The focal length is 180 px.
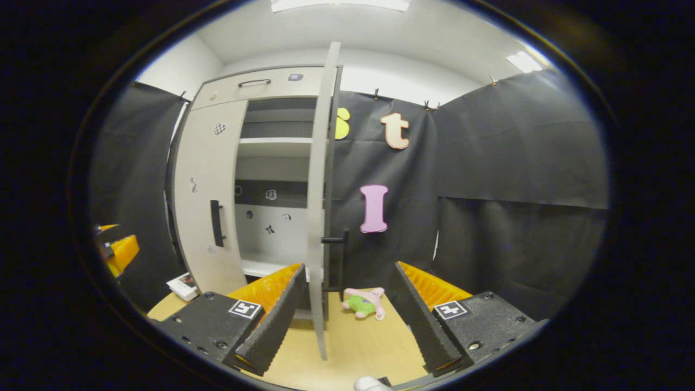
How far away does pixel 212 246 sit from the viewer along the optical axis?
14.29 inches

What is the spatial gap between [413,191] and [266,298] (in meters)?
1.058

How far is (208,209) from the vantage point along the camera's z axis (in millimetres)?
366

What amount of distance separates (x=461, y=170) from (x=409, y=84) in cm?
95.9

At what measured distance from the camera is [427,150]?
105.2 centimetres

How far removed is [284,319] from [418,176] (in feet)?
3.636

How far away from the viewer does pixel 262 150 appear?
0.546 meters

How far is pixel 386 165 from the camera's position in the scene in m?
1.030

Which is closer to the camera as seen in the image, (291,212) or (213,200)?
(213,200)

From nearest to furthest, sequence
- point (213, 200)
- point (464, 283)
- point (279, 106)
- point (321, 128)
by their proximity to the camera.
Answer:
point (321, 128) < point (213, 200) < point (279, 106) < point (464, 283)

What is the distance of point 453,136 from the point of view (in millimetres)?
920

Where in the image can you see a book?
(184, 285)

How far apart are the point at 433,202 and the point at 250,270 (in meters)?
1.086

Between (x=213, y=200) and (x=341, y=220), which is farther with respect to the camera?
(x=341, y=220)

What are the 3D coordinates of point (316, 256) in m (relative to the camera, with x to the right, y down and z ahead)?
(-0.037, 0.072, 0.185)

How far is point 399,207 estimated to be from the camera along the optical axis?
1022 millimetres

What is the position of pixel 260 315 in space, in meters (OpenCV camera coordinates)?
(-0.046, 0.068, 0.063)

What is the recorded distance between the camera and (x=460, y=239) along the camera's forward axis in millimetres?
842
